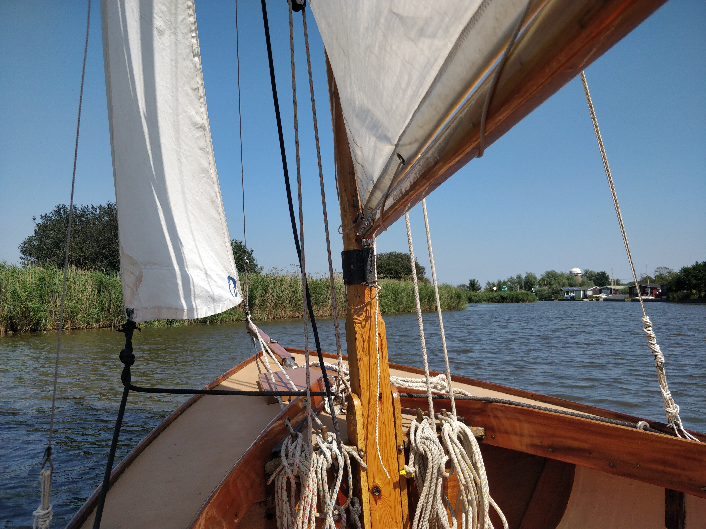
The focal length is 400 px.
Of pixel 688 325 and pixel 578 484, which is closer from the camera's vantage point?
pixel 578 484

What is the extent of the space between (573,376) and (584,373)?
1.17 feet

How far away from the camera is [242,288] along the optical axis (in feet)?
36.9

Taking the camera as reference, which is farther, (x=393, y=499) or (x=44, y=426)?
(x=44, y=426)

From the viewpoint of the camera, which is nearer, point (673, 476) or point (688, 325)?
point (673, 476)

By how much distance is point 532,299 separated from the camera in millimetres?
41344

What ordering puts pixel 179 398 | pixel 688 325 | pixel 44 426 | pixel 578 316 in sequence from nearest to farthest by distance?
pixel 44 426
pixel 179 398
pixel 688 325
pixel 578 316

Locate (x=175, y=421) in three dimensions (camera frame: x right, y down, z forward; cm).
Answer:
(-114, 101, 255)

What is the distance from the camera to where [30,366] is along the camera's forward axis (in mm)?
6789

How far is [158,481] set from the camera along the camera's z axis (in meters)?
1.69

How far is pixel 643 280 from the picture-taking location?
47156mm

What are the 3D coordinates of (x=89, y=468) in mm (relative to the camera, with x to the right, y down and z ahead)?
(-2194, 1700, 3311)

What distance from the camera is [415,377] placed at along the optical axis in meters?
3.25

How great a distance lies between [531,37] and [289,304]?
13.5 m

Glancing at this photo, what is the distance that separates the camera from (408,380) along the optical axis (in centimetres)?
244

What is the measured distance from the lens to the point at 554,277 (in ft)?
230

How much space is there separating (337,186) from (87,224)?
27586mm

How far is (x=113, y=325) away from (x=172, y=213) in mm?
11472

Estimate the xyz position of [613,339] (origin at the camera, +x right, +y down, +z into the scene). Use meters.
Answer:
(6.62, 1.91, 10.12)

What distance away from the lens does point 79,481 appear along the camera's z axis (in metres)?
3.11

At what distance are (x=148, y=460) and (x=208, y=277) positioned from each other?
37.7 inches

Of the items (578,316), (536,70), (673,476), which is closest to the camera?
(536,70)

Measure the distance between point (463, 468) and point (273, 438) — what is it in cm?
75
